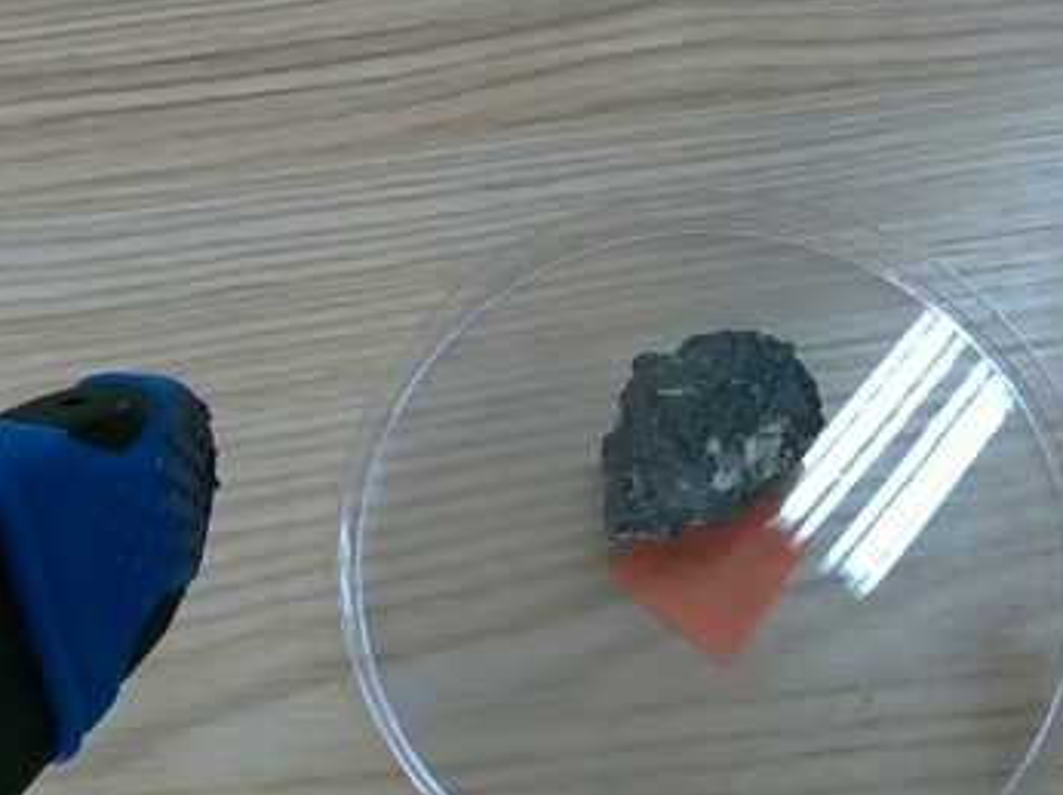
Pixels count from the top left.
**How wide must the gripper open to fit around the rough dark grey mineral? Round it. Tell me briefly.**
Around 3 cm across.

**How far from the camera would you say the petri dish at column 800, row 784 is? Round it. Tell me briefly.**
15 cm or so.

